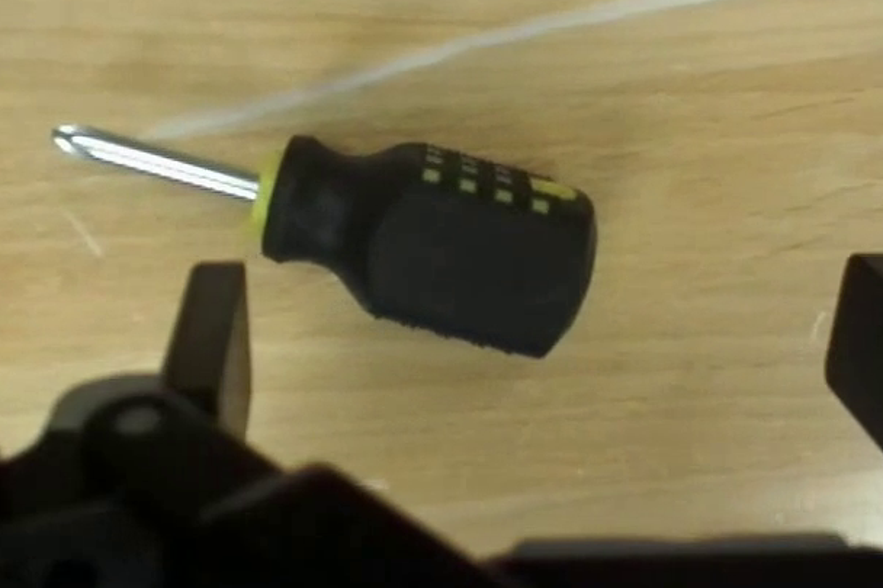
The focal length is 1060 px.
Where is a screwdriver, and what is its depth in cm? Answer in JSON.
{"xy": [452, 237], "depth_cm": 18.1}
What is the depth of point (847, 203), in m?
0.204
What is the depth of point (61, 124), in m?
0.204
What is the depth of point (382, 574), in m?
0.085
